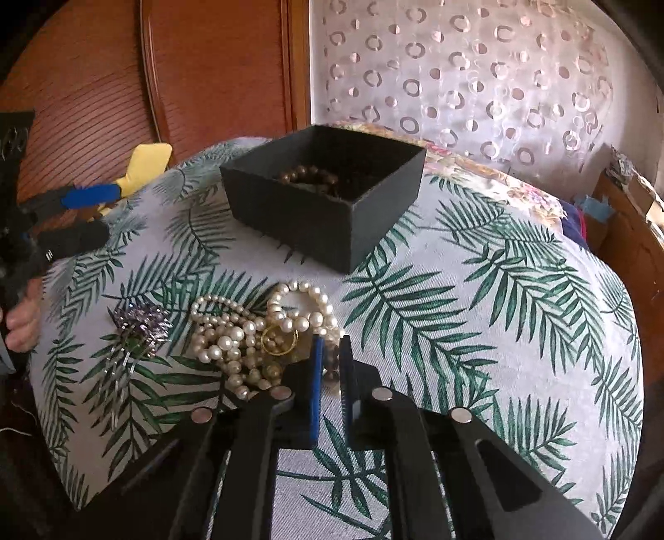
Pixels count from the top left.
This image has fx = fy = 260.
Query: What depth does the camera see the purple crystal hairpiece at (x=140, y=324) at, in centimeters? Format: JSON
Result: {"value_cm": 12.9}
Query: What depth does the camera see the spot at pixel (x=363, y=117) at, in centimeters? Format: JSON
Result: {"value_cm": 182.2}
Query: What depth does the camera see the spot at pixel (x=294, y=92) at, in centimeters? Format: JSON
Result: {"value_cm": 107.4}
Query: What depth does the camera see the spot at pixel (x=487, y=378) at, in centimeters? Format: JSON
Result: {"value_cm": 12.0}
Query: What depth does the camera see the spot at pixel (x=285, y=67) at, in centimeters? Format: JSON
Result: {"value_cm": 92.9}
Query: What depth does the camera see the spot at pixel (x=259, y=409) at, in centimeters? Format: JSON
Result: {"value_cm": 6.9}
